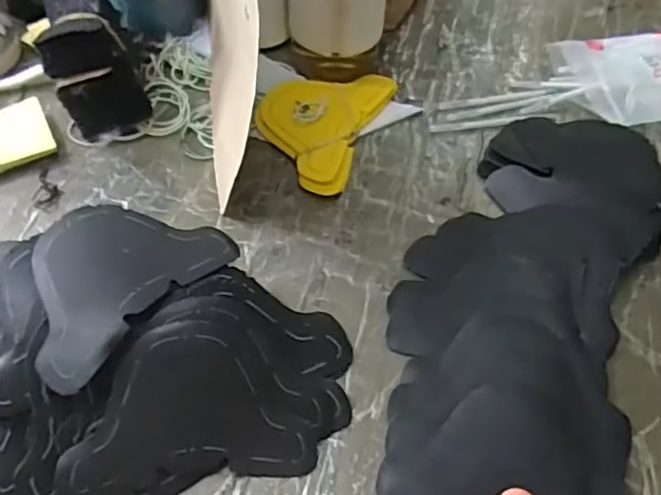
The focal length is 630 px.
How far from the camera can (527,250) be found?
0.43m

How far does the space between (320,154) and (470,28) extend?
8.91 inches

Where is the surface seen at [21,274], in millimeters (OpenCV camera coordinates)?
(-178, 15, 363)

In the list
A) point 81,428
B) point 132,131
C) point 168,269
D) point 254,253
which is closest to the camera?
point 81,428

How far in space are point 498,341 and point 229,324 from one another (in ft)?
0.54

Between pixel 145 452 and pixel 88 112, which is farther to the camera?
pixel 88 112

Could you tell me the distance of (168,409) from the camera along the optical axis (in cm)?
34.8

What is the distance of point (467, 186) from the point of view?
48.5cm

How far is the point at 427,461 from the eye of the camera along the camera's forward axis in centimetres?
36.0

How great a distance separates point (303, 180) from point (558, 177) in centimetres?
19.1

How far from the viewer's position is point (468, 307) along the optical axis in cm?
40.8

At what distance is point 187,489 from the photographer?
1.143 ft

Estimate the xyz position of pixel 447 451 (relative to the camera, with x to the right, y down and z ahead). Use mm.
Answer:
(67, 117, 362)

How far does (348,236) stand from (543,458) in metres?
0.19

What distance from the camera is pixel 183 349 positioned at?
1.162ft

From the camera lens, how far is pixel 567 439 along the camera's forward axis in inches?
14.31

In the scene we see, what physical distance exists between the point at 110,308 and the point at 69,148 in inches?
7.88

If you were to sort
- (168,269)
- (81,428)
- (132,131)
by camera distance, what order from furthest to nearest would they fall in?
(132,131) > (168,269) > (81,428)

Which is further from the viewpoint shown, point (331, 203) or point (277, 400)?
point (331, 203)

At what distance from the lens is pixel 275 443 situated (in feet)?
1.17

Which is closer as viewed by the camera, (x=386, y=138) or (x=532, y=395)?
(x=532, y=395)

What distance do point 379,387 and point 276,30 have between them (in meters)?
0.33

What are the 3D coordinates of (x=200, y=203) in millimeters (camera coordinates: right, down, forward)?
(-97, -33, 470)
